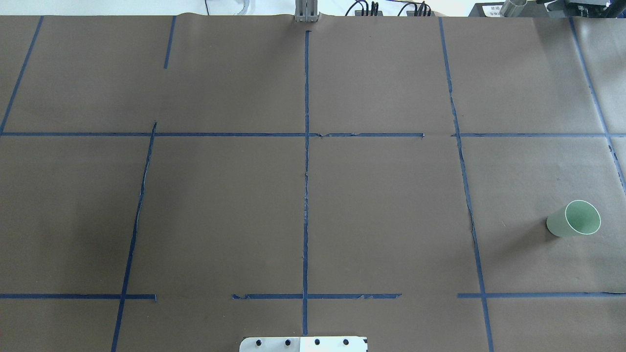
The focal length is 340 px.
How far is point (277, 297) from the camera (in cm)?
75.7
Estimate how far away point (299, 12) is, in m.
1.002
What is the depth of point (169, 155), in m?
0.872
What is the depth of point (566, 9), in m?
1.165
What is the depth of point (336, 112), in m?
0.923
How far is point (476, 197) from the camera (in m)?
0.839
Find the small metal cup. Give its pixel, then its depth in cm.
(510, 9), 107.4 cm
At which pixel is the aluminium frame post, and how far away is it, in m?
(305, 11), 0.990 m
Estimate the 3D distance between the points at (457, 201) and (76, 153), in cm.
97.0
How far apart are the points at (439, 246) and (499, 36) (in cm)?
68.1
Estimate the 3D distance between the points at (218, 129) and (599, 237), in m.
0.978
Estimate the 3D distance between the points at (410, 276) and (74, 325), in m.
0.741
